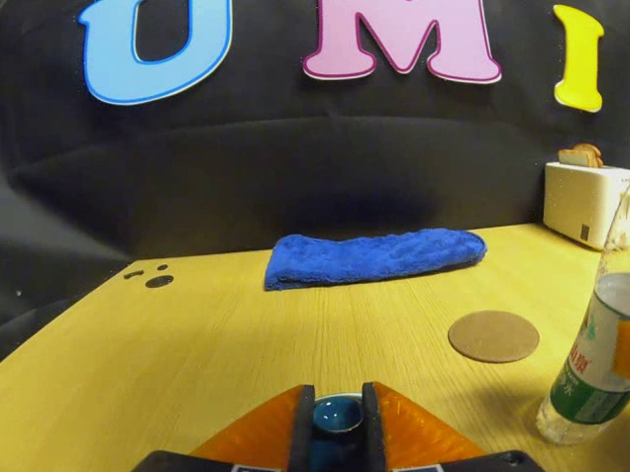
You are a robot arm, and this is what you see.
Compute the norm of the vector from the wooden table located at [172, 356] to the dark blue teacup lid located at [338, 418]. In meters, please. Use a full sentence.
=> Taking depth into account, the wooden table located at [172, 356] and the dark blue teacup lid located at [338, 418] are 0.250 m apart.
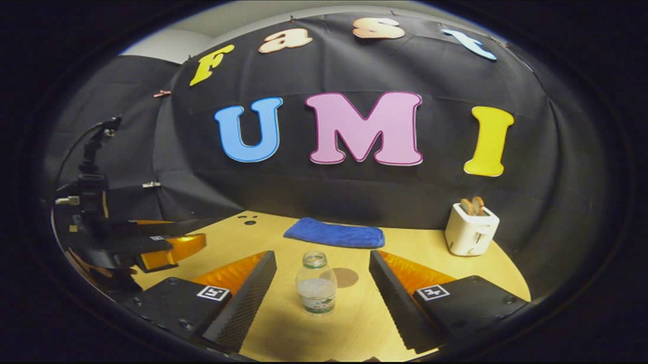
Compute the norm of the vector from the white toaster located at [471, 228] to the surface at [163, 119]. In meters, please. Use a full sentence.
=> Taking depth into account, the white toaster located at [471, 228] and the surface at [163, 119] are 1.382 m apart.
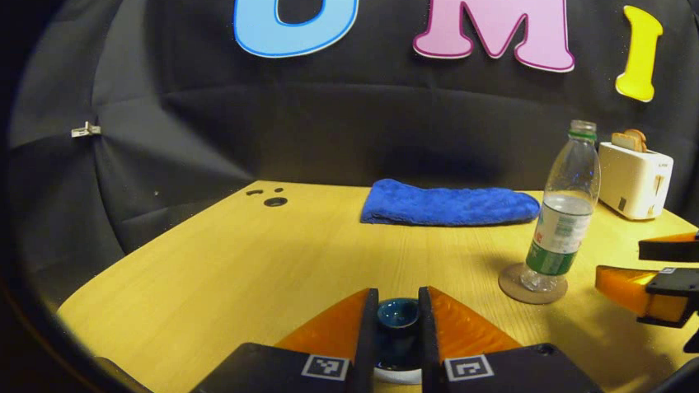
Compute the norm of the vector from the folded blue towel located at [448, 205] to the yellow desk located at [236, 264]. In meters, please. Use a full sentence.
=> Taking depth into account, the folded blue towel located at [448, 205] and the yellow desk located at [236, 264] are 0.394 m apart.
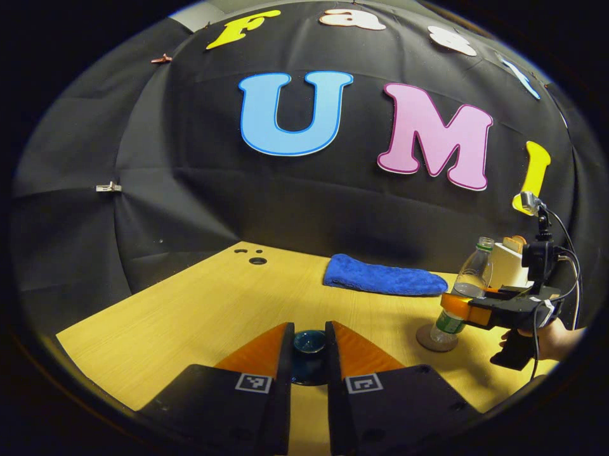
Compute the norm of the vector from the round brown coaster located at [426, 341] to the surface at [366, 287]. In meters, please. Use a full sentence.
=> Taking depth into account, the round brown coaster located at [426, 341] and the surface at [366, 287] are 0.221 m apart.
